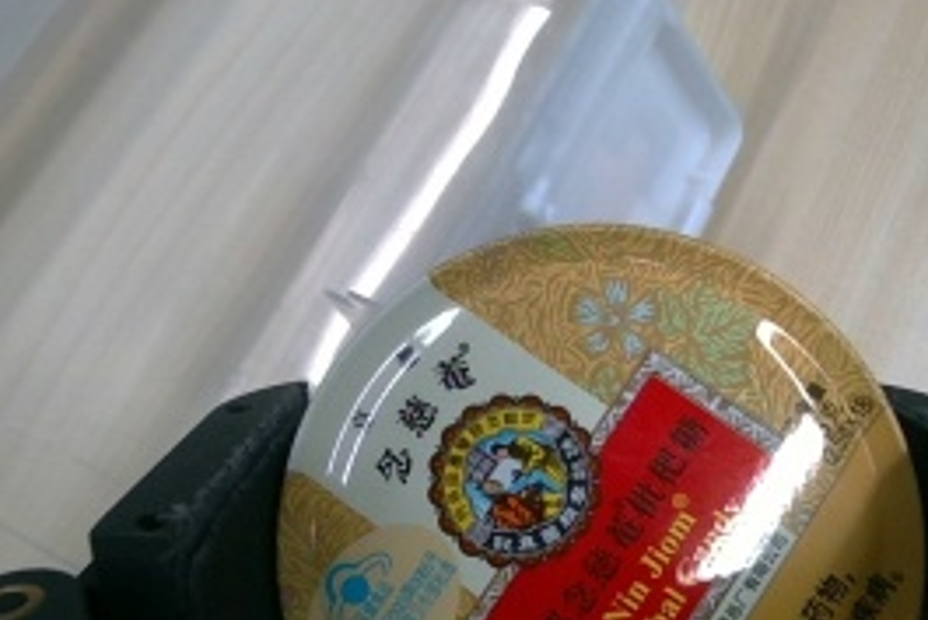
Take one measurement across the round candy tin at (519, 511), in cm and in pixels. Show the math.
True span ≈ 6.6 cm
Edges: (281, 511), (915, 511)
Apparent span = 915 - 281 = 634 px
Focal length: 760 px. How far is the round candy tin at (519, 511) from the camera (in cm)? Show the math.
Distance from the camera = focal length * true span / apparent span = 760 * 6.6 / 634 = 7.9 cm
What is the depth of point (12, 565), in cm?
22.8
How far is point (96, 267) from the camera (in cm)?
25.0
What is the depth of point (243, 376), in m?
0.240
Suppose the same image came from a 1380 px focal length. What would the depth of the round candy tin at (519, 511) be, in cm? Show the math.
Distance from the camera = focal length * true span / apparent span = 1380 * 6.6 / 634 = 14.4 cm
